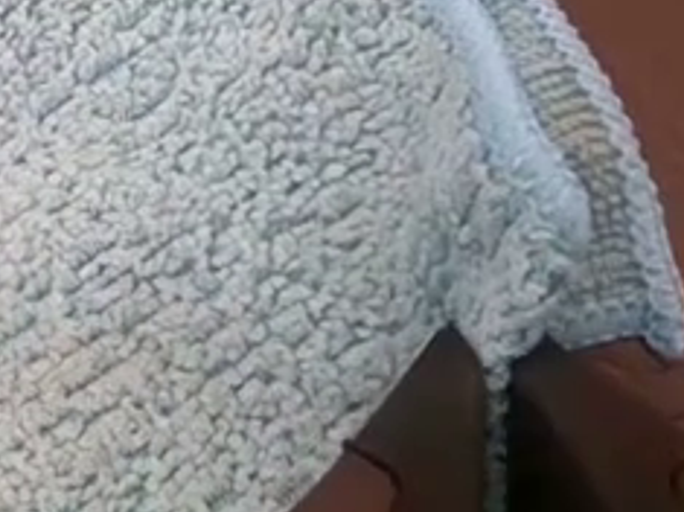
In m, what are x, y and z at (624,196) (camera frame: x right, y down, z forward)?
(0.032, -0.007, 0.104)

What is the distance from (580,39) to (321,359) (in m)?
0.049

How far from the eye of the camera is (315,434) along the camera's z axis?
108mm

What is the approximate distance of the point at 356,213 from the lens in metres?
0.112

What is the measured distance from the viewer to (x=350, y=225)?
0.366 ft

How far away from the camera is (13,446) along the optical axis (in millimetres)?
115

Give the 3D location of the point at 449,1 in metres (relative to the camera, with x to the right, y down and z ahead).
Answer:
(0.013, -0.031, 0.112)

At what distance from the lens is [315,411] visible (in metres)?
0.108

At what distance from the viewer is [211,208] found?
0.379 ft

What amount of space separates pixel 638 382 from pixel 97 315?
6.4cm

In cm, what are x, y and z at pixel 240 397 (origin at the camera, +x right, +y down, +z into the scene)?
(-1.2, 1.6, 11.1)

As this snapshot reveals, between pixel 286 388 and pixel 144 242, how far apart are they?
0.025 metres

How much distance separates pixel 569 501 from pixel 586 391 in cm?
1.4

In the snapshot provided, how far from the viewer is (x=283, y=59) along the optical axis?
0.383 feet

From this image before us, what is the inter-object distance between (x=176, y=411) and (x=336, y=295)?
23 millimetres

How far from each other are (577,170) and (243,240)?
40 mm

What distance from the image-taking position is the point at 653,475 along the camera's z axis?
0.069 meters

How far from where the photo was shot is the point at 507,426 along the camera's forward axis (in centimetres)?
9.1
